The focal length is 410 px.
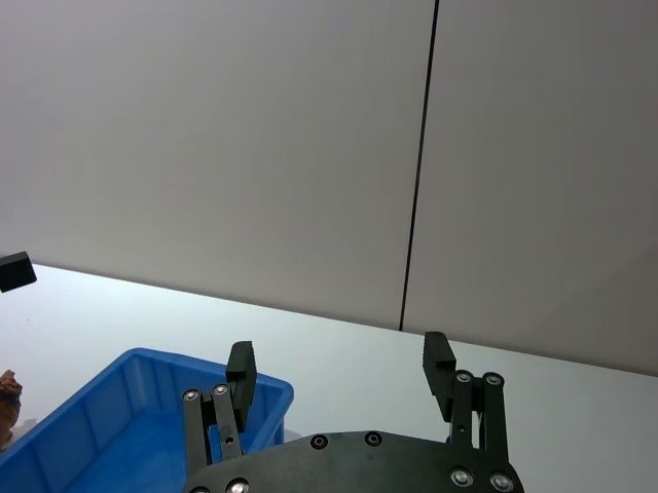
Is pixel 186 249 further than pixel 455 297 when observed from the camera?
Yes

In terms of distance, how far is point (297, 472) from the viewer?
0.104 meters

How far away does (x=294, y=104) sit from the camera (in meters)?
0.500

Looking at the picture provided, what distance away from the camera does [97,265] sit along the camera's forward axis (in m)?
0.694

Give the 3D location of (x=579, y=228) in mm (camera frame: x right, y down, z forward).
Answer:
(284, -21, 452)

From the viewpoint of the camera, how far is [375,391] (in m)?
0.458

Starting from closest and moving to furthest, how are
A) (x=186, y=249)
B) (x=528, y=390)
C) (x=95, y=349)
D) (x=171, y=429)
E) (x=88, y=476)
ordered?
(x=88, y=476) → (x=171, y=429) → (x=528, y=390) → (x=95, y=349) → (x=186, y=249)

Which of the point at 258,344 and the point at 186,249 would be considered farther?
the point at 186,249

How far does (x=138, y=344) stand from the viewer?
1.721ft

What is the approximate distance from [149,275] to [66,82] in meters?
0.311

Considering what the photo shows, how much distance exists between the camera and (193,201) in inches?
23.38

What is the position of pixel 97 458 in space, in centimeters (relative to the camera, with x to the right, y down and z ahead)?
(-20.9, 19.3, 36.5)

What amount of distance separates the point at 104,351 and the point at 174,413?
0.164 meters

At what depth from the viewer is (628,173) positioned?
0.418m

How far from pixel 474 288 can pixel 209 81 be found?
43.4 cm

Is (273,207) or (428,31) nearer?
(428,31)

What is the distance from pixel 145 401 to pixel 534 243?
466 mm

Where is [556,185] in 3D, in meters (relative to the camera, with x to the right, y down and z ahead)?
(0.253, -0.068, 0.444)

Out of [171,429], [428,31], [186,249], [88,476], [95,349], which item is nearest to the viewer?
[88,476]

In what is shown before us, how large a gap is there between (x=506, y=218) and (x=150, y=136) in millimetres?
490

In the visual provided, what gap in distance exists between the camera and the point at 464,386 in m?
0.147

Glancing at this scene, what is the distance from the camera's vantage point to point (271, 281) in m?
0.607

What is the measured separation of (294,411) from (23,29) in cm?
64.1
